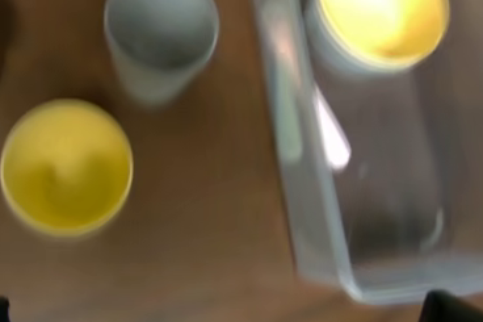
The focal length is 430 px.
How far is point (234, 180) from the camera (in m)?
0.367
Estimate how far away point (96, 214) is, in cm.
31.3
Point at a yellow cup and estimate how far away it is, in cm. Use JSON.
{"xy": [67, 155], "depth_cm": 32.4}
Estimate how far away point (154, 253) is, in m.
0.338
